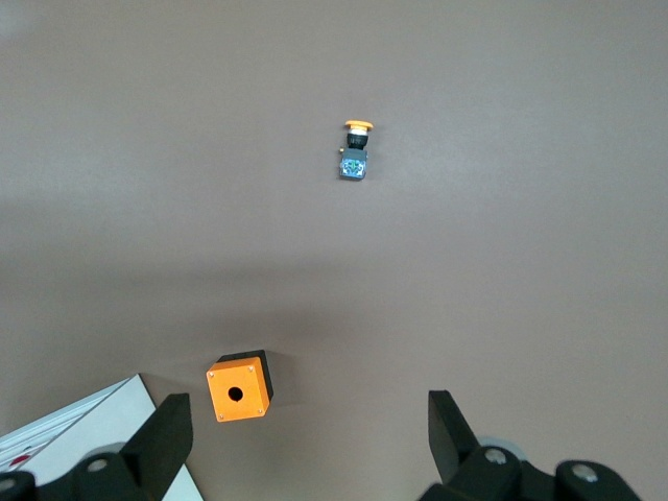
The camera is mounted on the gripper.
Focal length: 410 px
Give me the depth of the spot at (38, 76). Use cm. Digits only.
=> 59.8
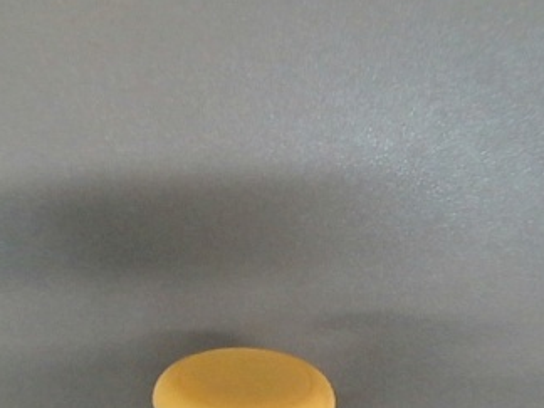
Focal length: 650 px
Give me the depth of the spot at (32, 373). Use cm. Digits only.
=> 18.9
